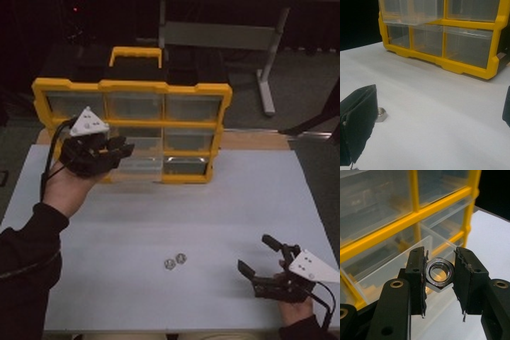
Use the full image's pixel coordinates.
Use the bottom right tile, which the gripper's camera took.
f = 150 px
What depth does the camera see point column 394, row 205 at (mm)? approximately 188 mm
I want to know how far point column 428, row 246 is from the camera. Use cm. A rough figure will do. approximately 22 cm
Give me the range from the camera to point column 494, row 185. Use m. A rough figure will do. approximately 0.65 m
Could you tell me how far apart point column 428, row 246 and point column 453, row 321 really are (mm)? approximately 188 mm
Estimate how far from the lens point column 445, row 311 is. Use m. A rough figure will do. approximately 0.33 m
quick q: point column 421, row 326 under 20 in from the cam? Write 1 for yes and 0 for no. 1
